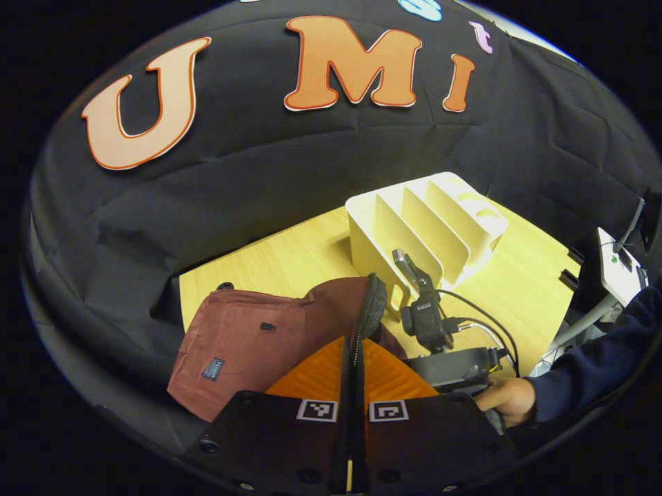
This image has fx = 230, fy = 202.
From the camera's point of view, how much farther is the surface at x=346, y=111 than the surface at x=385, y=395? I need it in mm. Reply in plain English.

Around 358 mm, I think.

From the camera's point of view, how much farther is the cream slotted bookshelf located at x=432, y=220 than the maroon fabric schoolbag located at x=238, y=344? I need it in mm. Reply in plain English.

Around 124 mm, I think.

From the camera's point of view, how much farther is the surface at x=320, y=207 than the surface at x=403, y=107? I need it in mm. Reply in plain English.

Around 193 mm, I think.

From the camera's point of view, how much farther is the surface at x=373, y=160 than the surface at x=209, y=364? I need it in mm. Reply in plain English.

Around 321 mm, I think.

